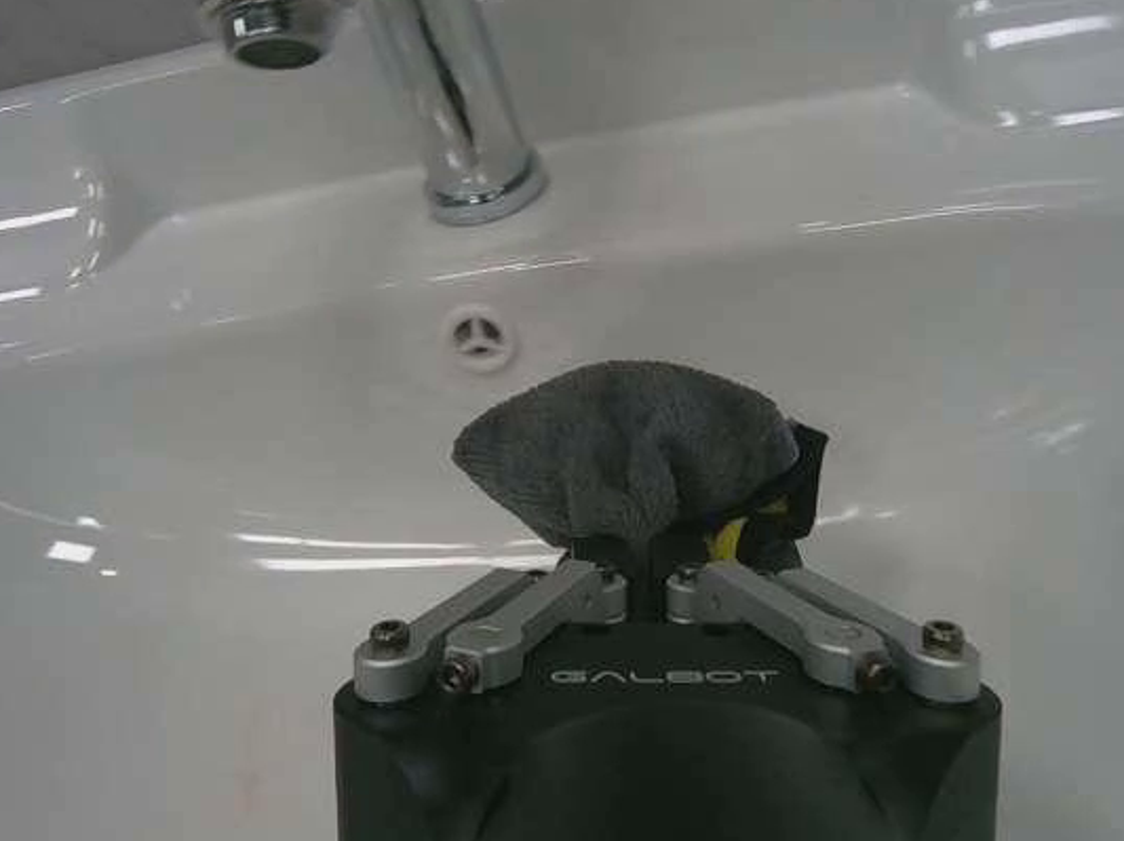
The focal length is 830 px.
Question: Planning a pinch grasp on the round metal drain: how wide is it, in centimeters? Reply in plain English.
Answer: The round metal drain is approximately 2.5 centimeters in width.

